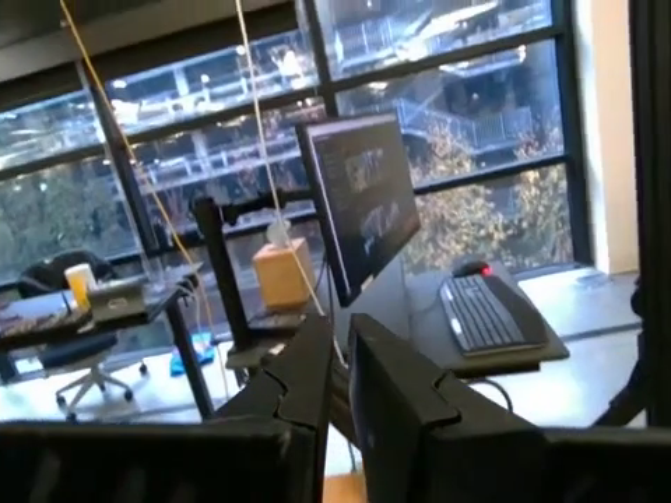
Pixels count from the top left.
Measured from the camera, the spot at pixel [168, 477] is 0.04 m away.
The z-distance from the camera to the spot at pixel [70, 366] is 3.13 m.
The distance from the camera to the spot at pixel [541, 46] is 3.00 m.
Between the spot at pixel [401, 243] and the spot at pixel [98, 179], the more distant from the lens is the spot at pixel [98, 179].
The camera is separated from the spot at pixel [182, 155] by 3.14 m.
